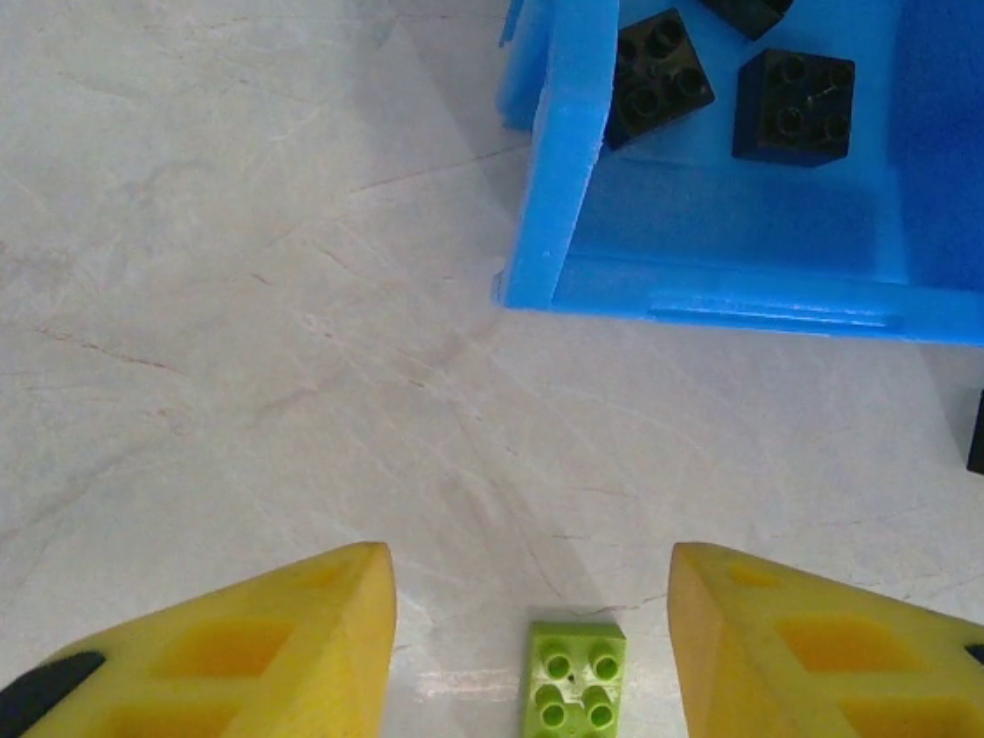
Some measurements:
<question>The blue tray at (944, 232) would fall on which page of a book spread, left or right, if the image is printed mirrored?</question>
<answer>left</answer>
<question>With columns numbered from the left edge, is the column shift that would bring the blue tray at (944, 232) to the centre positive or negative?</question>
<answer>negative</answer>
